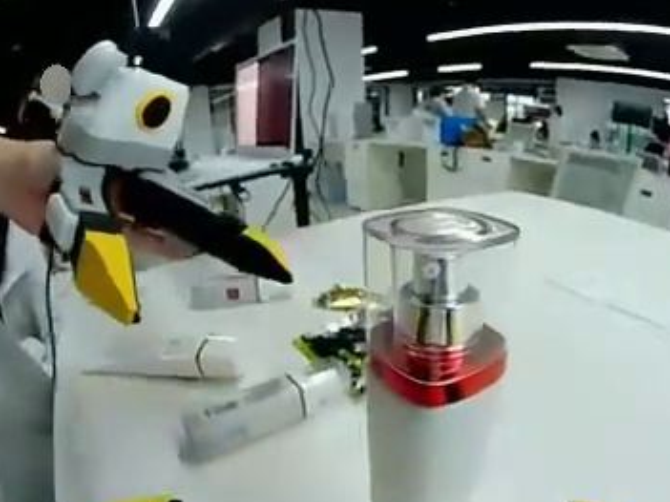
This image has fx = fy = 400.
(1) Could you estimate how far the bottle at (432, 409) is from the camera? Roughly is fine.
Solution: It's 10 cm away.
(2) How far is it from the point at (598, 338) over to the bottle at (432, 409)? Roughly is fine.
Solution: Approximately 34 cm.
(3) What distance is the point at (189, 399) from the camera at? Roughly is fine.
Solution: It's roughly 30 cm from the lens.
(4) What's the distance to the point at (268, 373) from the camera position? Roughly is fine.
Solution: Close to 33 cm.
(5) Give the depth of the point at (523, 439) relative to the camera. Roughly is fine.
Solution: The point at (523, 439) sits about 23 cm away.
(6) Is the distance from the camera to the point at (478, 23) smaller than the distance from the camera to the point at (604, 415)? Reply YES or NO.
Solution: NO
(7) I'd like the distance from the camera to the point at (598, 338). Roughly is fine.
Solution: 34 cm, roughly.
